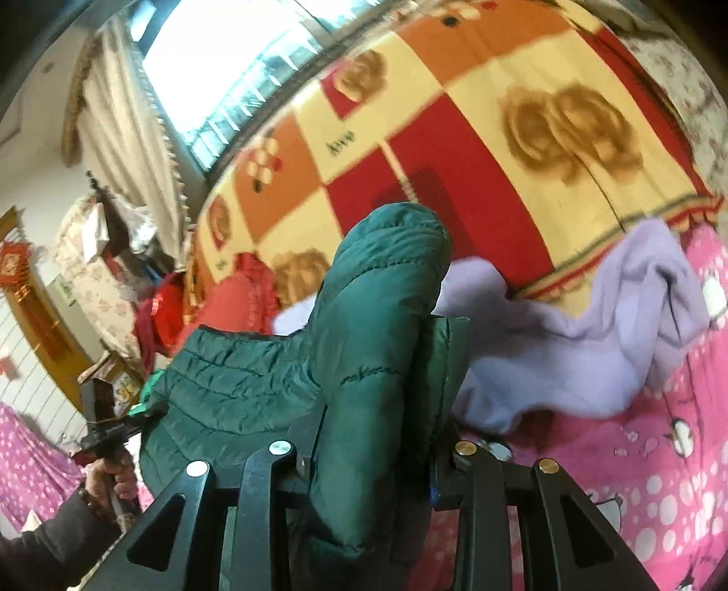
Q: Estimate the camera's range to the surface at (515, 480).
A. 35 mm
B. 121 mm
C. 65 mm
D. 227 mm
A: C. 65 mm
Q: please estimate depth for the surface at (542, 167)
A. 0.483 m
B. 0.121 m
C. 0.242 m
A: C. 0.242 m
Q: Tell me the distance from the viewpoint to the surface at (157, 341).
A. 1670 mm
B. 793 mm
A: B. 793 mm
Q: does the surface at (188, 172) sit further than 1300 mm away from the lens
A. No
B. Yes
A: A. No
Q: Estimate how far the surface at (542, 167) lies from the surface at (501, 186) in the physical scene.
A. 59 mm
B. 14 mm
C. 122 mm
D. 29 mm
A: A. 59 mm
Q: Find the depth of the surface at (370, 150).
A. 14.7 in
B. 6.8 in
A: A. 14.7 in
